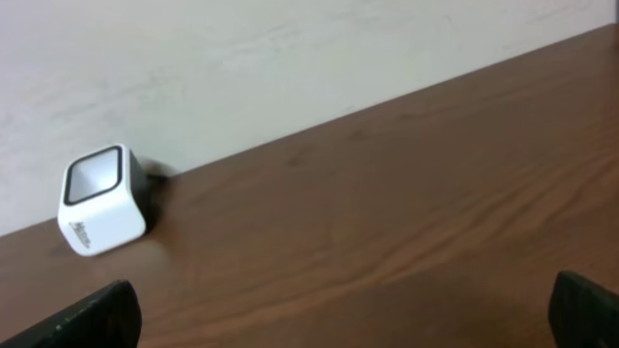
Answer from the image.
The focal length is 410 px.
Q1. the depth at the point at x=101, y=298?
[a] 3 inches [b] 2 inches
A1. a

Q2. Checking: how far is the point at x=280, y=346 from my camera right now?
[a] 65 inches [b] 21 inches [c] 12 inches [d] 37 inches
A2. c

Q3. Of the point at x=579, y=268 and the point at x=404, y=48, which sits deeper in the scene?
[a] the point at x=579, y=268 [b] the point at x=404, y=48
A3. b

